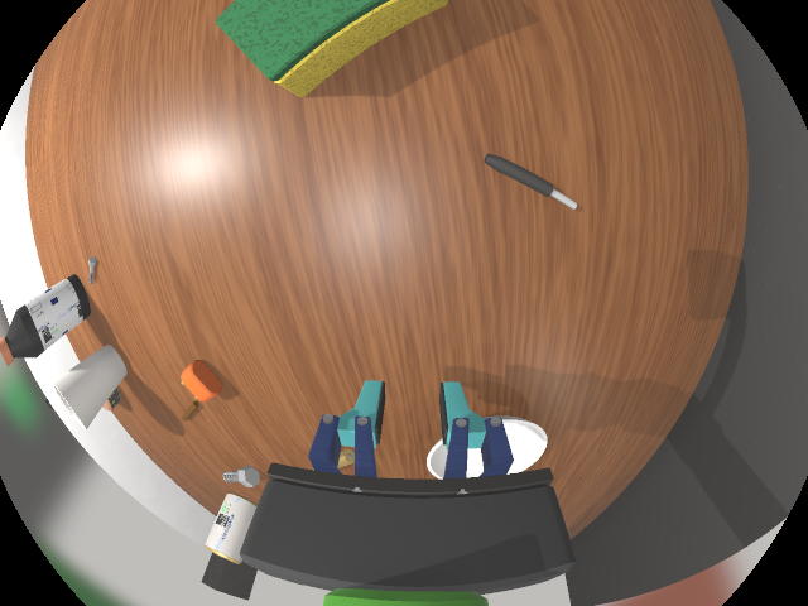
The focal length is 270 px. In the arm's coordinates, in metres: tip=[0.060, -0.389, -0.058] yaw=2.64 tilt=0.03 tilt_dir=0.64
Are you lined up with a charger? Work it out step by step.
Charger: at (201, 381)
Where the gripper would land: (413, 352)
Error right in the image ~ -0.171 m
Error up in the image ~ -0.032 m
Image right, in the arm's axes = (cos(yaw), sin(yaw)) = (cos(2.64), sin(2.64)) = (-0.877, 0.481)
Image up, in the arm's axes = (-sin(yaw), cos(yaw)) = (-0.481, -0.877)
Move = error right * image right + error up * image up = -0.171 * (-0.877, 0.481) + (-0.032) * (-0.481, -0.877) = (0.165, -0.054) m
Target = tip + move = (0.060, -0.389) + (0.165, -0.054) = (0.225, -0.443) m
Distance to move = sqrt(0.165**2 + (-0.054)**2) = 0.174 m
Lined up (within 0.02 m)? 0.174 >= 0.02, so no
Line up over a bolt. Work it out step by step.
Bolt: at (244, 476)
Where the gripper would land: (413, 352)
Error right in the image ~ -0.198 m
Error up in the image ~ -0.191 m
Image right, in the arm's axes = (cos(yaw), sin(yaw)) = (cos(2.64), sin(2.64)) = (-0.877, 0.481)
Image up, in the arm's axes = (-sin(yaw), cos(yaw)) = (-0.481, -0.877)
Move = error right * image right + error up * image up = -0.198 * (-0.877, 0.481) + (-0.191) * (-0.481, -0.877) = (0.266, 0.072) m
Target = tip + move = (0.060, -0.389) + (0.266, 0.072) = (0.326, -0.317) m
Distance to move = sqrt(0.266**2 + 0.072**2) = 0.276 m
Lined up before the move (within 0.02 m)? 0.276 >= 0.02, so no
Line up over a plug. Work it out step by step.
Plug: at (527, 178)
Where the gripper would land: (413, 352)
Error right in the image ~ 0.054 m
Error up in the image ~ 0.104 m
Image right, in the arm's axes = (cos(yaw), sin(yaw)) = (cos(2.64), sin(2.64)) = (-0.877, 0.481)
Image up, in the arm's axes = (-sin(yaw), cos(yaw)) = (-0.481, -0.877)
Move = error right * image right + error up * image up = 0.054 * (-0.877, 0.481) + 0.104 * (-0.481, -0.877) = (-0.097, -0.065) m
Target = tip + move = (0.060, -0.389) + (-0.097, -0.065) = (-0.037, -0.454) m
Distance to move = sqrt((-0.097)**2 + (-0.065)**2) = 0.117 m
Lined up before the move (within 0.02 m)? 0.117 >= 0.02, so no
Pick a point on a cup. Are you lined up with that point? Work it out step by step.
Cup: at (110, 376)
Where the gripper would land: (413, 352)
Error right in the image ~ -0.357 m
Error up in the image ~ -0.056 m
Image right, in the arm's axes = (cos(yaw), sin(yaw)) = (cos(2.64), sin(2.64)) = (-0.877, 0.481)
Image up, in the arm's axes = (-sin(yaw), cos(yaw)) = (-0.481, -0.877)
Move = error right * image right + error up * image up = -0.357 * (-0.877, 0.481) + (-0.056) * (-0.481, -0.877) = (0.340, -0.123) m
Target = tip + move = (0.060, -0.389) + (0.340, -0.123) = (0.400, -0.512) m
Distance to move = sqrt(0.340**2 + (-0.123)**2) = 0.362 m
Lined up (within 0.02 m)? 0.362 >= 0.02, so no
